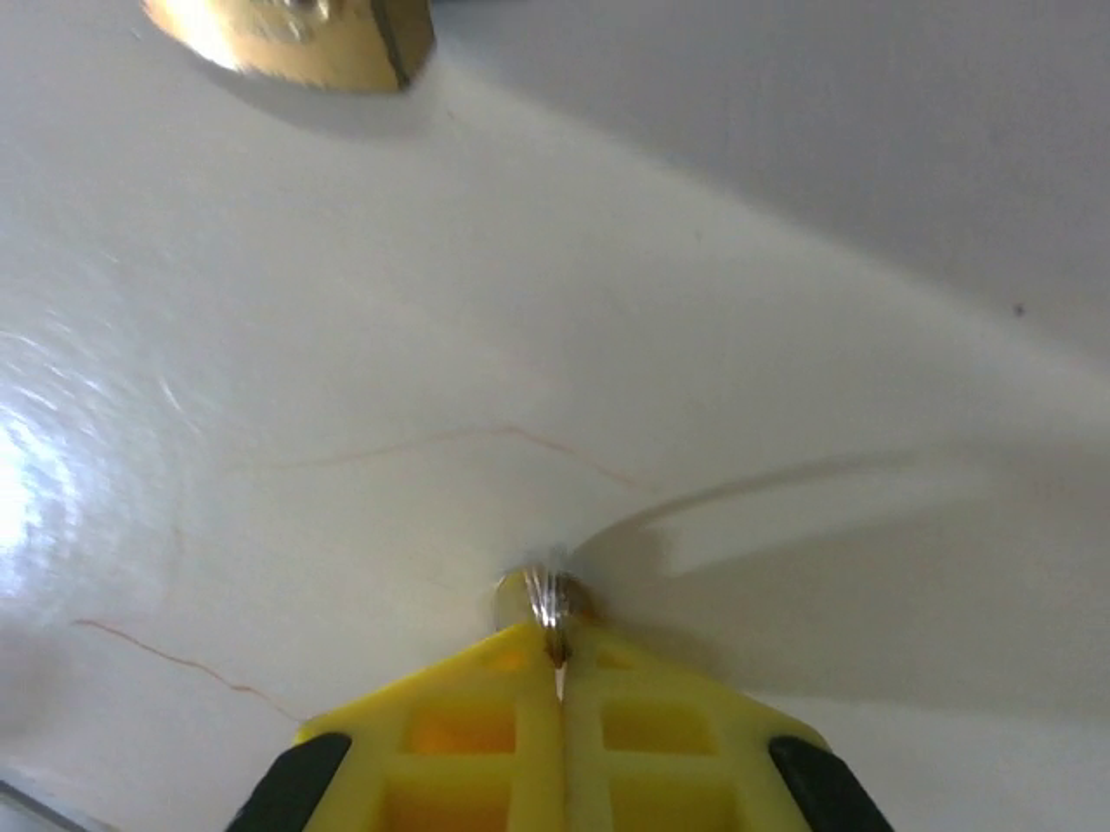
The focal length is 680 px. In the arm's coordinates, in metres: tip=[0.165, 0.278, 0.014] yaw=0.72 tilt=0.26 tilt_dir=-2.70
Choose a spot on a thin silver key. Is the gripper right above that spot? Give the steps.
Thin silver key: pixel (552, 598)
Spot straight below the gripper: (566, 644)
Error right in the picture ≈ -0.002 m
Error up in the picture ≈ 0.008 m
Picture right, in the arm's axes = (cos(yaw), sin(yaw)) = (cos(0.72), sin(0.72)) = (0.752, 0.659)
Picture up, in the arm's axes = (-sin(yaw), cos(yaw)) = (-0.659, 0.752)
Move = error right * picture right + error up * picture up = -0.002 * (0.752, 0.659) + 0.008 * (-0.659, 0.752) = (-0.007, 0.005) m
Goal = tip + move = (0.165, 0.278) + (-0.007, 0.005) = (0.158, 0.283) m
Distance to move = sqrt((-0.007)^2 + 0.005^2) = 0.009 m
Lined up (within 0.02 m)? 0.009 < 0.02, so yes
